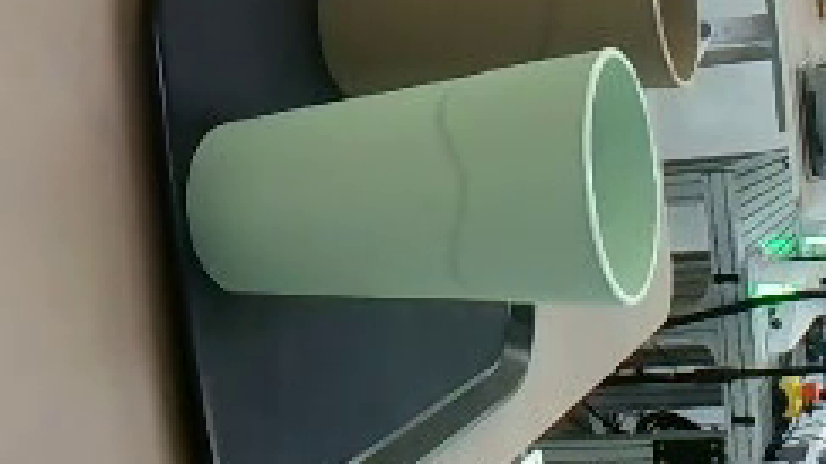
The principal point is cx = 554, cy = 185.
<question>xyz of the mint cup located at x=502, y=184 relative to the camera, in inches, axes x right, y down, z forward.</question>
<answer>(-0.7, 0.0, 15.2)</answer>
